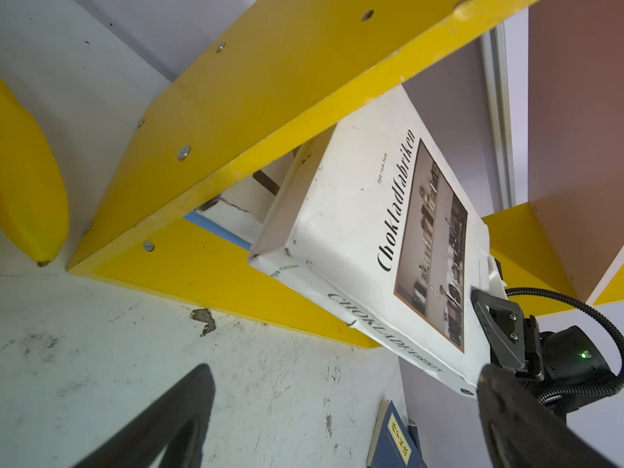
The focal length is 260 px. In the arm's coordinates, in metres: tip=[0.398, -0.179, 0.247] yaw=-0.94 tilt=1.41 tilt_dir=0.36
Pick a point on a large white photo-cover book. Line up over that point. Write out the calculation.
Large white photo-cover book: at (366, 227)
Going straight down, the gripper lands at: (63, 442)
Error right in the image ≈ 0.004 m
Error up in the image ≈ 0.073 m
Image right, in the arm's axes = (cos(yaw), sin(yaw)) = (cos(-0.94), sin(-0.94)) = (0.590, -0.808)
Image up, in the arm's axes = (-sin(yaw), cos(yaw)) = (0.808, 0.590)
Move = error right × image right + error up × image up = 0.004 × (0.590, -0.808) + 0.073 × (0.808, 0.590) = (0.061, 0.040) m
New position = tip + move = (0.398, -0.179) + (0.061, 0.040) = (0.459, -0.139) m
Length of the move = √(0.061² + 0.040²) = 0.073 m
Lined up already (within 0.02 m)? 0.073 ≥ 0.02, so no
